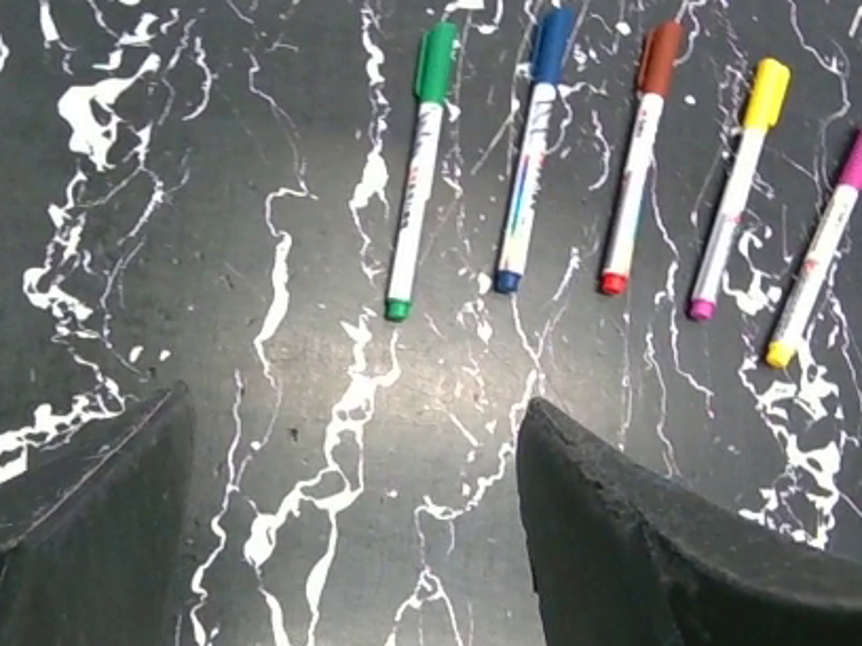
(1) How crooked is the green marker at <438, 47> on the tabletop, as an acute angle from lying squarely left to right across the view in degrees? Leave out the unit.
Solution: 82
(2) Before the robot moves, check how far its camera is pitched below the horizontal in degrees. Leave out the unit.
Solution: 73
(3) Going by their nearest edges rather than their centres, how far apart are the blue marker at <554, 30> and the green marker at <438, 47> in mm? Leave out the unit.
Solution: 34
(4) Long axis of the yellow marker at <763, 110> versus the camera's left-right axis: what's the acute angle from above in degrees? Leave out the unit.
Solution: 69
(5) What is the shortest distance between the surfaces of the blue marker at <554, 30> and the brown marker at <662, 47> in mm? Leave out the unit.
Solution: 36
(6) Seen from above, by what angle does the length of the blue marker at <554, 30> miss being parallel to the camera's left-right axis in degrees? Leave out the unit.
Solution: 77
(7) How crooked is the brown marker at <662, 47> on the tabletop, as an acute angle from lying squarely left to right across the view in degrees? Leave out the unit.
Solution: 74
